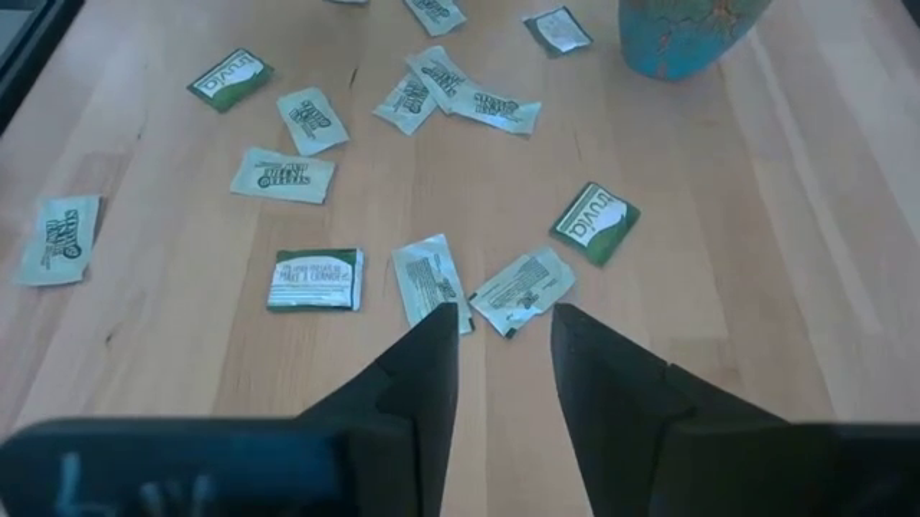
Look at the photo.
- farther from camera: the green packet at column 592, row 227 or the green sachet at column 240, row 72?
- the green sachet
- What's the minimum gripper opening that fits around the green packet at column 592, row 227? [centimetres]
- about 4.0 cm
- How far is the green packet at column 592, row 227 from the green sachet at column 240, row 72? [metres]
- about 0.279 m
